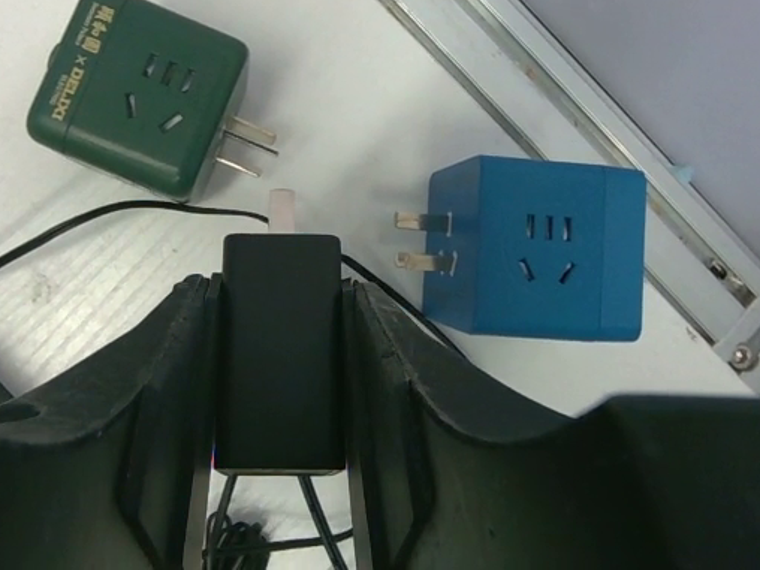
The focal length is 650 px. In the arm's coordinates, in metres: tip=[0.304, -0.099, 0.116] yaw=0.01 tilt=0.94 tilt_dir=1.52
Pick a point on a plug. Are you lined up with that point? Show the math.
Plug: at (141, 92)
Where the gripper would land, going straight down: (279, 289)
Gap right in the picture ≈ -0.039 m
Gap up in the picture ≈ 0.059 m
Picture right, in the arm's axes = (cos(yaw), sin(yaw)) = (cos(0.01), sin(0.01)) = (1.000, 0.010)
Picture up, in the arm's axes = (-sin(yaw), cos(yaw)) = (-0.010, 1.000)
Move = gap right × picture right + gap up × picture up = -0.039 × (1.000, 0.010) + 0.059 × (-0.010, 1.000) = (-0.040, 0.059) m
New position = tip + move = (0.304, -0.099) + (-0.040, 0.059) = (0.264, -0.040) m
Distance to move = √((-0.040)² + 0.059²) = 0.071 m
Lined up (within 0.02 m)? 0.071 ≥ 0.02, so no
